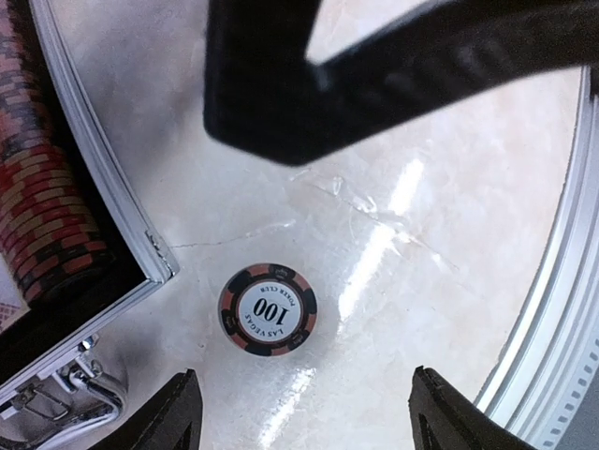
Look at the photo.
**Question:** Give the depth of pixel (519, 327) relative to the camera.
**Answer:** 16.0 centimetres.

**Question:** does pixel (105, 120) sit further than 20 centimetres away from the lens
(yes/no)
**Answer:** No.

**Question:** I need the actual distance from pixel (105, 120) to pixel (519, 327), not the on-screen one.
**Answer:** 24.4 centimetres.

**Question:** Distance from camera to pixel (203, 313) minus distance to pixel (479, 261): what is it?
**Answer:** -2.3 centimetres.

